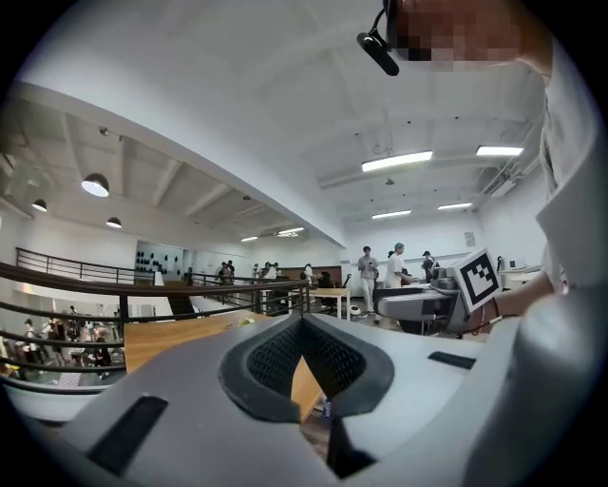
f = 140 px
310 cm — is the spot at pixel (331, 222) closer than that to the camera? True or false?
false
Please report the distance between the lens and the spot at pixel (286, 210). (Unit: centimetres)
227
Can you see whether the spot at pixel (375, 202) or the spot at pixel (187, 255) is farther from the camera?
spot at pixel (187, 255)
Please tell me the depth of the spot at pixel (268, 192) as seen from the camera. (Unit: centimetres)
182
Estimate the distance between the camera and the spot at pixel (361, 126). (Unit: centimetres)
199
Camera distance of the spot at pixel (297, 194) in centimetres?
257
